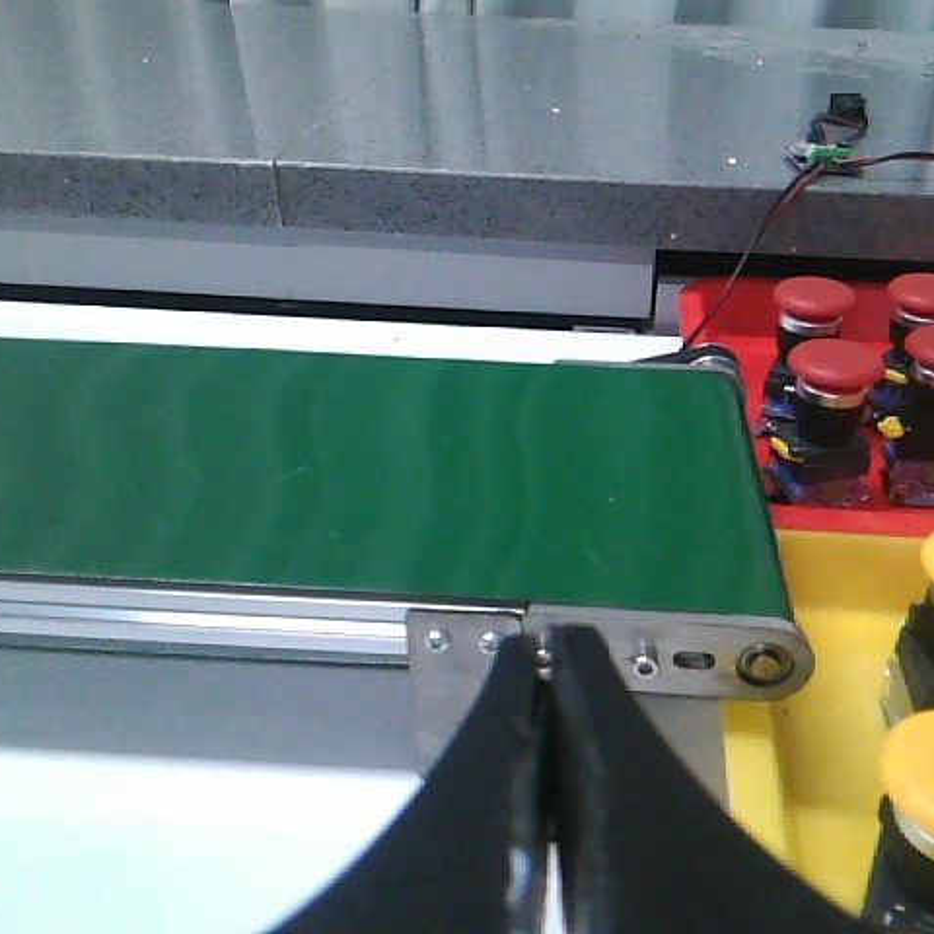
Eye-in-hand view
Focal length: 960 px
If the red button at [833, 364] swapped spots with whatever lies at the centre of the frame, would the centre item head left or right?
A) left
B) right
Answer: B
Is the red button at [833, 364]'s pixel x-coordinate greater than half the image width?
A) no
B) yes
Answer: B
To reach the yellow tray at [804, 777] from the image centre, should the gripper move towards or away from the image's right edge?
A) towards
B) away from
Answer: A
